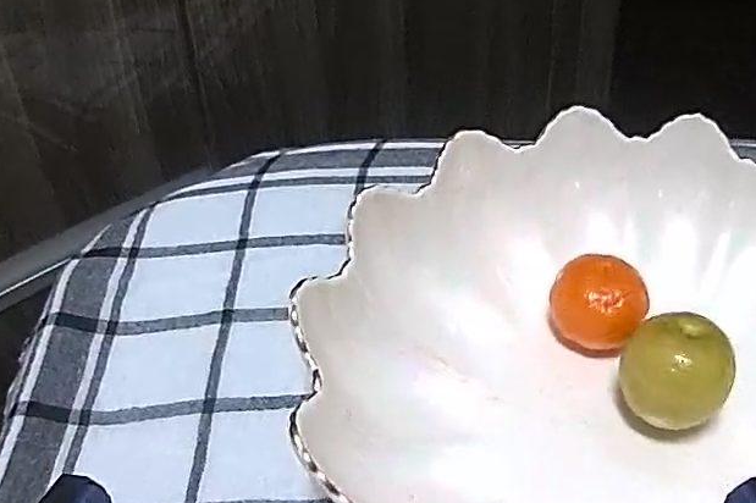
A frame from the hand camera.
- If this photo were mirrored left to right, would the green fruit at x=680, y=368 end up on the right half? Answer in JSON.
- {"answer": "no"}
- Which side of the frame, left or right, is free of the green fruit at x=680, y=368? Answer in JSON.
- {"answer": "left"}
